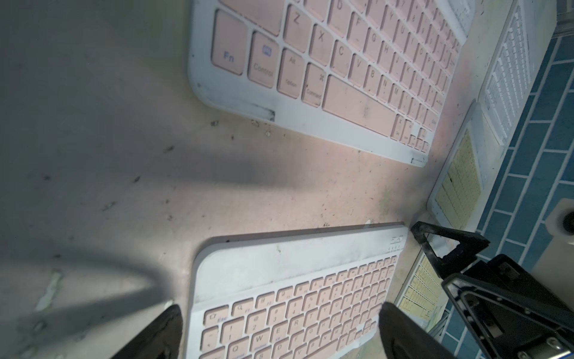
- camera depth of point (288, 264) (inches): 5.6
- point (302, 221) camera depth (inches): 5.5
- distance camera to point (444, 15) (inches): 6.6
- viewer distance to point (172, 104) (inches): 3.1
